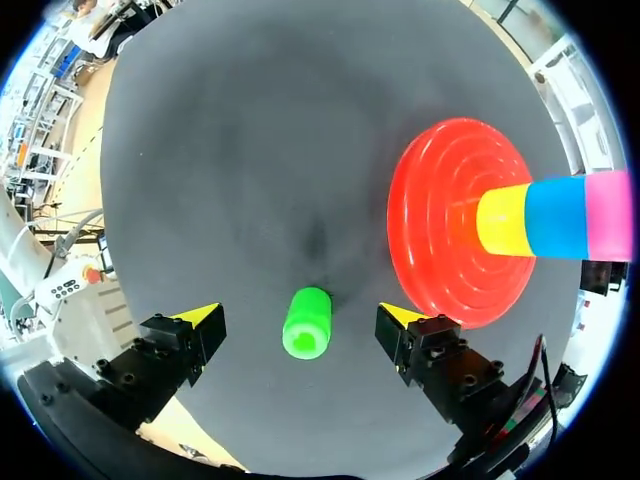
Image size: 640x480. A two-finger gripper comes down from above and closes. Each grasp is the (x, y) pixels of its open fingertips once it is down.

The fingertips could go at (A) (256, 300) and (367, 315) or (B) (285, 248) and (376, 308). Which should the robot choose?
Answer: A

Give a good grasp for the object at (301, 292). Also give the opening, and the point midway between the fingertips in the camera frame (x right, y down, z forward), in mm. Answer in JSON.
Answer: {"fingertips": [[273, 307], [347, 321]], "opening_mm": 44, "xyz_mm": [1, 48, 117]}

